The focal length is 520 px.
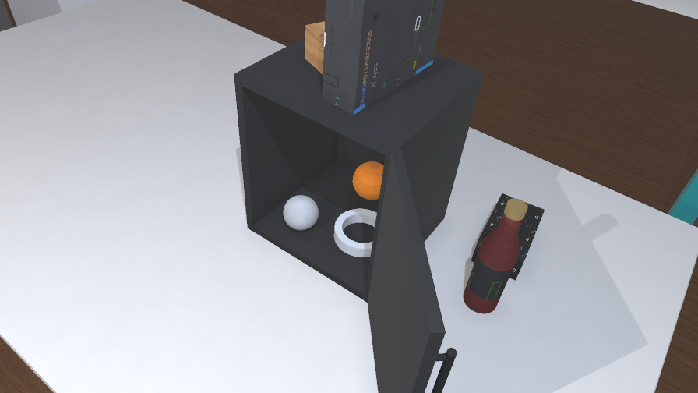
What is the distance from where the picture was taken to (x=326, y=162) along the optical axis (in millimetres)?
1129

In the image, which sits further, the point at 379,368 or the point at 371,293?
the point at 371,293

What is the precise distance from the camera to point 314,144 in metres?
1.05

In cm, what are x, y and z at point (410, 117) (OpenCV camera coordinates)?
(8.7, -11.1, 73.3)

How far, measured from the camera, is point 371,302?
0.84 m

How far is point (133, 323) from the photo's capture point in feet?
2.75

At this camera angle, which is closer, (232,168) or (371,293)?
(371,293)

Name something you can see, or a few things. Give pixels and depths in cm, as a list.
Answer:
- bottle (495, 260): 81.1 cm
- ball (301, 212): 95.0 cm

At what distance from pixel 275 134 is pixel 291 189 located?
16.7 centimetres

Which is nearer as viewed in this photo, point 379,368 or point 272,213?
point 379,368

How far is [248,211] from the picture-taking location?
3.196 feet

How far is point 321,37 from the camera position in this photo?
0.77 meters

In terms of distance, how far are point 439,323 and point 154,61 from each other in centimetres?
125.4

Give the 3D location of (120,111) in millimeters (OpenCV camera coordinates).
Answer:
(-557, -208, 1267)

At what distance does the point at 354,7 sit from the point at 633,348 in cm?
71.6

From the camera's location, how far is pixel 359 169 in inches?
41.01

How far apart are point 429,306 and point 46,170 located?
37.10 inches

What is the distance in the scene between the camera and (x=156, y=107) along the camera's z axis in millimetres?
1290
